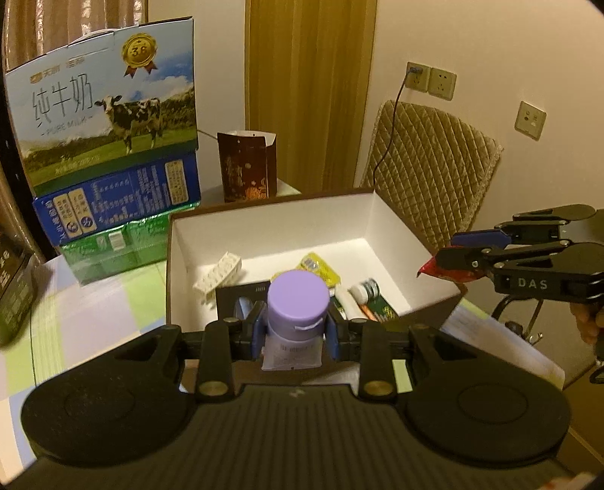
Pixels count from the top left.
Set the gripper width for the purple cap @ (298, 295): how wide is it? In centimetres, please.
Answer: About 2.6 centimeters.
Which object has the greater depth, the purple cap @ (298, 295) or the dark package @ (248, 153)?
Answer: Probably the dark package.
